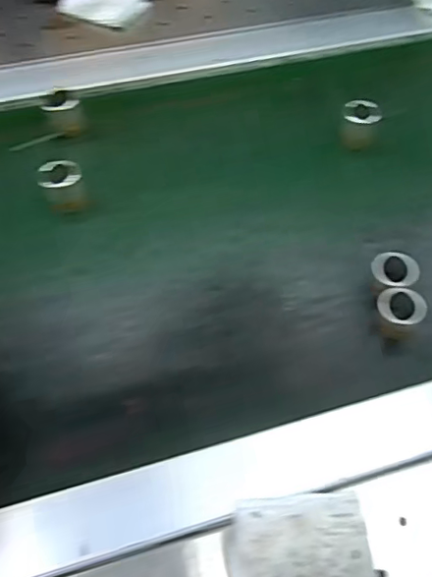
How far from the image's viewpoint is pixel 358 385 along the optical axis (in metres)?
0.323

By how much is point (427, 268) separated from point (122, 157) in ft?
0.774

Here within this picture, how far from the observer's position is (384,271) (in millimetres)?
328

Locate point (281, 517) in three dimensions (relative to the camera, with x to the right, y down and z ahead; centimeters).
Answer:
(3.4, 11.4, 27.4)

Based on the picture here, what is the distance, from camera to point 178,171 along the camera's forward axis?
0.419 m

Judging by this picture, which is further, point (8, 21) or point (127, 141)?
point (8, 21)

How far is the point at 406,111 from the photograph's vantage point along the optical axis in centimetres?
42.3

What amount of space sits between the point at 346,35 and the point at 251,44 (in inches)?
3.31

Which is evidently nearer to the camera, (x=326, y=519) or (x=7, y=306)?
(x=326, y=519)

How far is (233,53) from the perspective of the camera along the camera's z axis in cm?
46.9

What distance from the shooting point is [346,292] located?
0.343 meters

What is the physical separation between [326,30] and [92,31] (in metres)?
0.202

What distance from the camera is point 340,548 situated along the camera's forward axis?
0.266 metres

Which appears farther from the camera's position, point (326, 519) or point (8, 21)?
point (8, 21)

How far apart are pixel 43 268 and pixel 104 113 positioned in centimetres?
13.7

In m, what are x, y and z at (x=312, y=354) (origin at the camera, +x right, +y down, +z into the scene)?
(0.060, 0.040, 0.329)

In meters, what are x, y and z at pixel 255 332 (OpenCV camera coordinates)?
(0.026, 0.027, 0.338)

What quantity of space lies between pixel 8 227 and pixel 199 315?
0.484 feet

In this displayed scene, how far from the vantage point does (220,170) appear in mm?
418

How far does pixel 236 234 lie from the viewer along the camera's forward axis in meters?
0.377

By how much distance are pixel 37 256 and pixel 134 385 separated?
0.386ft

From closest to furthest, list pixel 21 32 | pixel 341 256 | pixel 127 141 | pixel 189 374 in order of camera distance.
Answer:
pixel 189 374, pixel 341 256, pixel 127 141, pixel 21 32

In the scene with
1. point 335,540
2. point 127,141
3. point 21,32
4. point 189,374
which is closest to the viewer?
point 335,540
